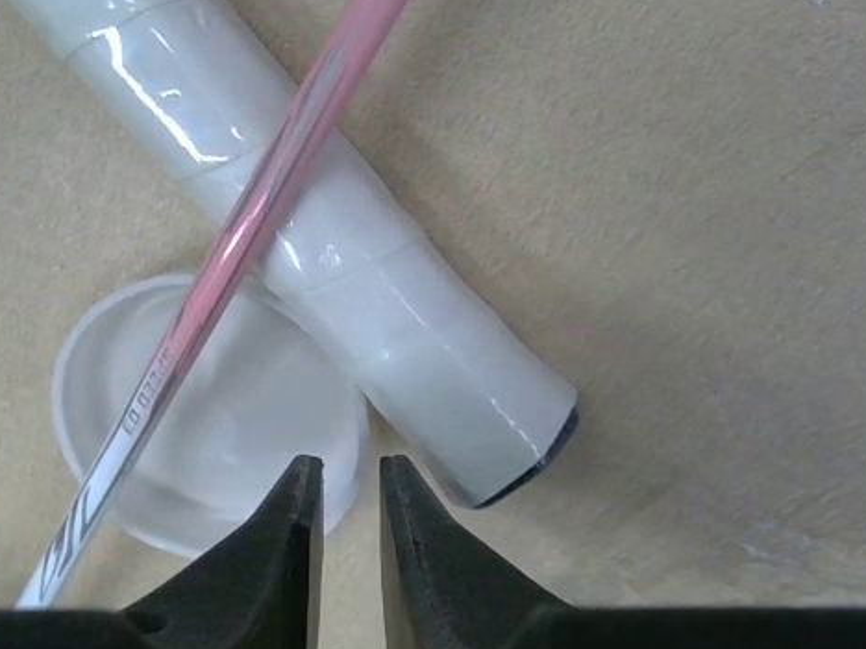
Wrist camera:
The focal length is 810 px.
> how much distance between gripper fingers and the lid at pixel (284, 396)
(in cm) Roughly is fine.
About 3 cm.
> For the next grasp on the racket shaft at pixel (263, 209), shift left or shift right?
Left, as far as I can tell.
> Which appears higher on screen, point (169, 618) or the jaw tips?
The jaw tips are higher in the image.
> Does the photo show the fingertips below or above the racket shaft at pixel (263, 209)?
In the photo, the fingertips are below the racket shaft at pixel (263, 209).
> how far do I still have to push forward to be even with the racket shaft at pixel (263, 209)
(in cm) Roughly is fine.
That'd be 2 cm.
